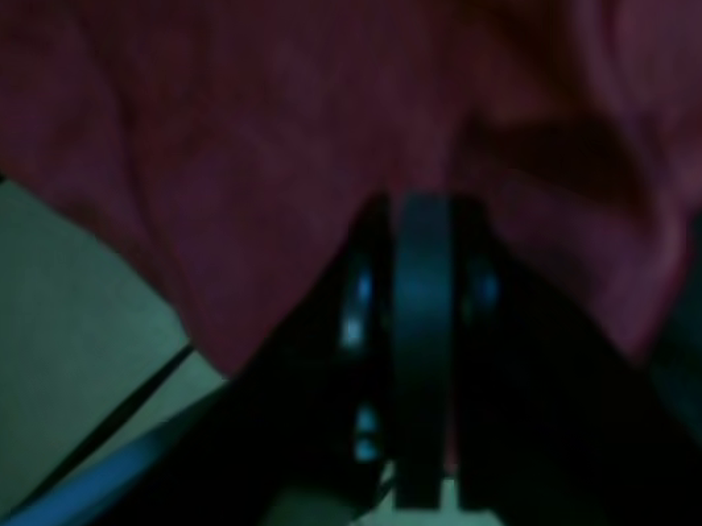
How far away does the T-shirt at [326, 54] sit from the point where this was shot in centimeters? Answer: I'd say 17.9 cm.
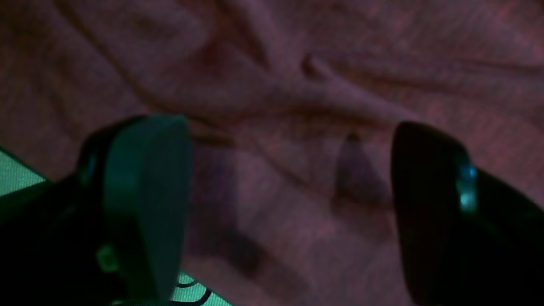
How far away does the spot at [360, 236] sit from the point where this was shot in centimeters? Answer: I'd say 15.1 cm.
